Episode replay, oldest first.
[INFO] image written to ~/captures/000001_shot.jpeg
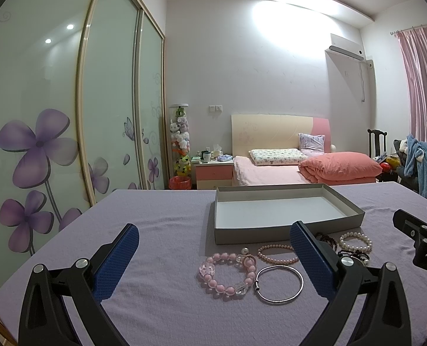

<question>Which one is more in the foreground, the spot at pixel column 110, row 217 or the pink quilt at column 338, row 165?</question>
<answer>the spot at pixel column 110, row 217</answer>
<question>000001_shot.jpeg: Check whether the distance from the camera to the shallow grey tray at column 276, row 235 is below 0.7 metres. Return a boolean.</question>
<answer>true</answer>
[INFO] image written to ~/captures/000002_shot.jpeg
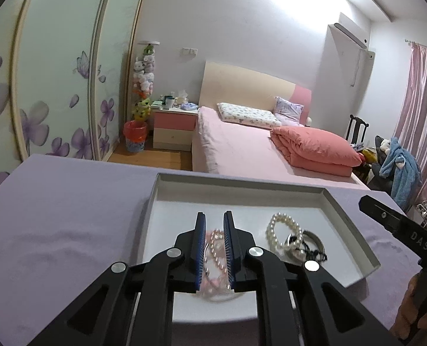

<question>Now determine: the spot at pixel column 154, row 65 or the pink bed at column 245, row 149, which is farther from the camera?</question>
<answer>the spot at pixel column 154, row 65</answer>
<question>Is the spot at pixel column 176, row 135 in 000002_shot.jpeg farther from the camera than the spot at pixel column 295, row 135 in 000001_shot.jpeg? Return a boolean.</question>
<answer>false</answer>
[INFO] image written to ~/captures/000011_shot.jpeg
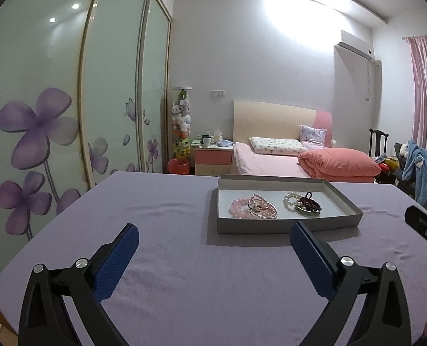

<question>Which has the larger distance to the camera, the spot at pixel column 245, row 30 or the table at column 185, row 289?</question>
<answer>the spot at pixel column 245, row 30</answer>
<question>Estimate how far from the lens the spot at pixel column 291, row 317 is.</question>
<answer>0.15 metres</answer>
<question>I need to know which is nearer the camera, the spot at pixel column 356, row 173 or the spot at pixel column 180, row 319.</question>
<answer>the spot at pixel column 180, row 319</answer>
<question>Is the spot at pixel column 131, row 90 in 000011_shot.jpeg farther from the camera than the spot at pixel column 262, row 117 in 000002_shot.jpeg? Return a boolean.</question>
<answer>false</answer>
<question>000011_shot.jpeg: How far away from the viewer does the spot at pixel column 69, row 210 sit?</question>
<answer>0.33 metres</answer>
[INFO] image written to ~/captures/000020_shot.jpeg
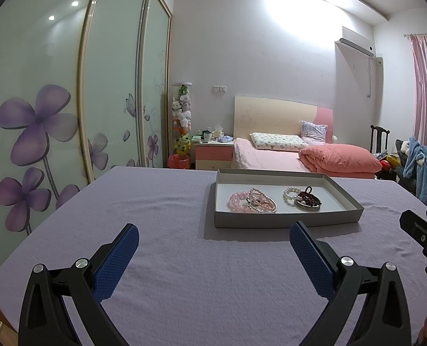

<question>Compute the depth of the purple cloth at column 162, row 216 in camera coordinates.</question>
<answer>0.33 metres</answer>
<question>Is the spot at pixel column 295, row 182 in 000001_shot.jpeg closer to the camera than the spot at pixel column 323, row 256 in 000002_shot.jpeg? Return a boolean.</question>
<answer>false</answer>
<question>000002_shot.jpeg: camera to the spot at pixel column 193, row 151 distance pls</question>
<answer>1.67 metres</answer>
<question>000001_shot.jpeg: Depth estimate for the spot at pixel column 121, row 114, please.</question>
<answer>1.24 metres</answer>
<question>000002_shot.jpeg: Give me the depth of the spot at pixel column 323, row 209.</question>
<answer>0.32 metres</answer>
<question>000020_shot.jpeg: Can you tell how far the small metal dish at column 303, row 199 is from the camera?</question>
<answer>0.38 metres</answer>
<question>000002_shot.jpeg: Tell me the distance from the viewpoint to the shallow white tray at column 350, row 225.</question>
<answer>0.25 metres</answer>
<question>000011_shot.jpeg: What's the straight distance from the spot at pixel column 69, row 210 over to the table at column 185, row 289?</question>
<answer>0.34 metres</answer>
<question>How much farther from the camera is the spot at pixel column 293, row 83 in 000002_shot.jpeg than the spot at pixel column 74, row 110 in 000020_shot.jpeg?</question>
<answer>1.35 metres</answer>
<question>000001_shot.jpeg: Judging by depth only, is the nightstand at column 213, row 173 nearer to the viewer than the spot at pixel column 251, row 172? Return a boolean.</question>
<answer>false</answer>
